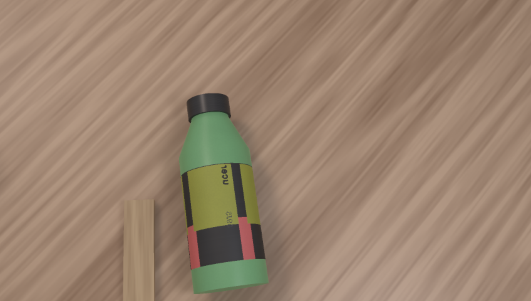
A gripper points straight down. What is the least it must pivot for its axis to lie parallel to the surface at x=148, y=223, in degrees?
90°
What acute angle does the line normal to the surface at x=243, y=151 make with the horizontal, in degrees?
37°
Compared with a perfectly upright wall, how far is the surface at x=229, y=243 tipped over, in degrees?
85°
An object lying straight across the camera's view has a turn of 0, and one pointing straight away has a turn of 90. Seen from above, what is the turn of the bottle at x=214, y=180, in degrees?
82°
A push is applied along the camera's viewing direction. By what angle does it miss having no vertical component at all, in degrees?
74°
